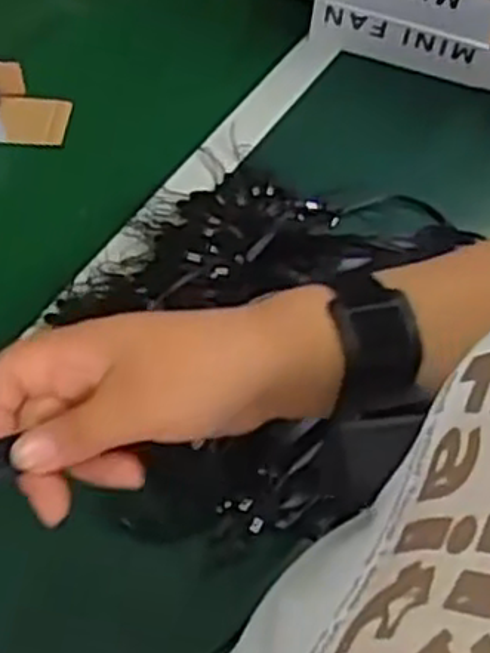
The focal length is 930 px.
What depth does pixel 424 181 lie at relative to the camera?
892 mm

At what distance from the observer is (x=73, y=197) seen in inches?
43.97

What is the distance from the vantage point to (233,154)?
0.849 metres

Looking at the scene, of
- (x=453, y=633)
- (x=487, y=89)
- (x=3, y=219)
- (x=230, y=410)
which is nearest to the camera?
(x=453, y=633)

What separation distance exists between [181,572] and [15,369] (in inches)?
11.73

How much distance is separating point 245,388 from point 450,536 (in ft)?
0.488

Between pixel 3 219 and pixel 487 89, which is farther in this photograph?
pixel 487 89

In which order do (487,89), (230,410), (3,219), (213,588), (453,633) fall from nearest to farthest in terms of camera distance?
1. (453,633)
2. (230,410)
3. (213,588)
4. (3,219)
5. (487,89)

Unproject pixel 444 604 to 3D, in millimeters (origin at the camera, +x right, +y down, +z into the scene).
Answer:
(49, 68, 237)

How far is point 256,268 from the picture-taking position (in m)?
0.736

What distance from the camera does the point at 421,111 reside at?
91.4 cm

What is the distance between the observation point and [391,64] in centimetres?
93.5

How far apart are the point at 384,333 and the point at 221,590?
30.7 cm

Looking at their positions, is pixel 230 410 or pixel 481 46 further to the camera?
pixel 481 46

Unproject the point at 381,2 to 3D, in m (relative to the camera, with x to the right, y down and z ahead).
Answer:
(0.130, -0.310, 0.874)

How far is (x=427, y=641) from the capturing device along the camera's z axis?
0.761 feet

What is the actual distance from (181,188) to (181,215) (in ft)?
0.123

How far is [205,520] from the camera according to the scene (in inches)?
25.97

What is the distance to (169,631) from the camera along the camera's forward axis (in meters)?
0.610

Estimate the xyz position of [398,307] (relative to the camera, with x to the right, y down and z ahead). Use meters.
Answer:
(0.065, -0.009, 0.397)

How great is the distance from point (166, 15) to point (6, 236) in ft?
1.664

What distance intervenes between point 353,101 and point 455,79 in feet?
0.354
